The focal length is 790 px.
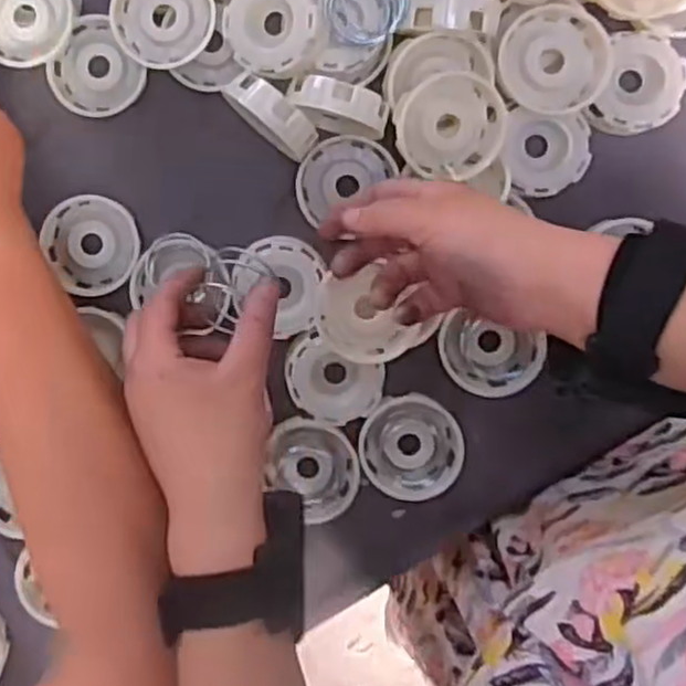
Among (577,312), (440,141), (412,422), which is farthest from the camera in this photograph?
(412,422)

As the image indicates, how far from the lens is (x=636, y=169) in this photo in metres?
0.488

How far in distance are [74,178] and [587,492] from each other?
0.352m

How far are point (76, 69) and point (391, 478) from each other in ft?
1.053

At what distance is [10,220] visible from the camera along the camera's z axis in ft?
1.235

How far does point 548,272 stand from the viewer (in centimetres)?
35.1

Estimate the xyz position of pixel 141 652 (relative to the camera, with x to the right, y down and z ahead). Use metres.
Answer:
(-0.097, 0.139, 0.398)

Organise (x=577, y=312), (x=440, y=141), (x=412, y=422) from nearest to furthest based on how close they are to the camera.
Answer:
1. (x=577, y=312)
2. (x=440, y=141)
3. (x=412, y=422)

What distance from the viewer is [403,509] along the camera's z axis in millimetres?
548

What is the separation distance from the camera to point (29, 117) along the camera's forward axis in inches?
18.07

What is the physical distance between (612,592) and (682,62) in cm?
30.7

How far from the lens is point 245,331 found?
38.9 cm

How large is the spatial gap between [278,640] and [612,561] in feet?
0.504

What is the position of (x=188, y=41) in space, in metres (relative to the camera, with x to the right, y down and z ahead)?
(-0.092, -0.180, 0.442)

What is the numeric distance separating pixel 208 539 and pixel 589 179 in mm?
297

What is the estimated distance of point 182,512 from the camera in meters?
0.379

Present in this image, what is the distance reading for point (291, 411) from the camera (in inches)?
20.02

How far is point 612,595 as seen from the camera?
301 mm

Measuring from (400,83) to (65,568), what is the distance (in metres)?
0.307

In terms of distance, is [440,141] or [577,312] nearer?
[577,312]

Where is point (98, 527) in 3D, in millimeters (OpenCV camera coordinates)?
(-119, 85, 392)

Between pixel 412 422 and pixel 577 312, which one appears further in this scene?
pixel 412 422
